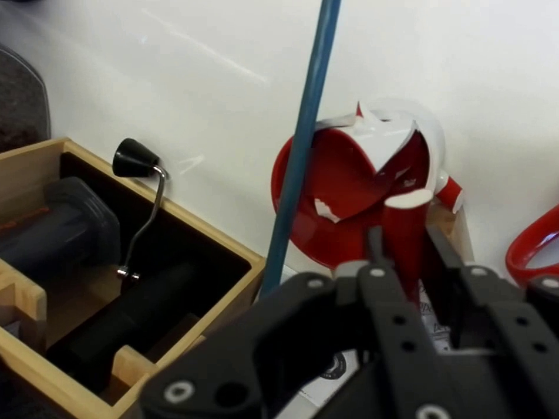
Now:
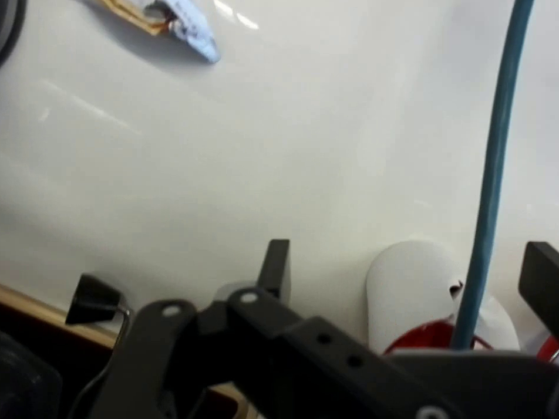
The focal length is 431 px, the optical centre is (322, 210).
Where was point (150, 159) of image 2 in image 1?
[163, 34]
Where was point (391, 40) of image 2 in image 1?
out of view
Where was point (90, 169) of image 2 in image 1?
[127, 49]
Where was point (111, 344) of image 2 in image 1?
[152, 200]
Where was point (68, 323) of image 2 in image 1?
[117, 175]
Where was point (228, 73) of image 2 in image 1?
out of view
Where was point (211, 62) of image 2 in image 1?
out of view
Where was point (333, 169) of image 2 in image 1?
[303, 26]
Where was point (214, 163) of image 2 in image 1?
[207, 32]
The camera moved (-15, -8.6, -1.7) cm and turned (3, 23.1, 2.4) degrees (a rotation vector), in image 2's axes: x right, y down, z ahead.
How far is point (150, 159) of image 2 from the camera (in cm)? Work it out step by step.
Match in image 1: (163, 34)
Lens distortion: small
Without the rotation = (163, 34) rotated by (-3, -23.1, -2.4) degrees = (-87, 26)
Disparity in x = -87 - 150 = -237 px
Pixels from centre = -87 - 322 = -409 px
Depth = (focal length * move right - pixels from centre * move ahead) / disparity = (431 * (-15) - (-409) * (-1.7)) / (-237) = (-6465 - 695.3) / (-237) = -7160.3 / (-237) = 30.2 cm
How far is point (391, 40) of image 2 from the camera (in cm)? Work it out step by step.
Match in image 1: out of view, so can't triangulate
Depth by eye ~ 27.4 cm
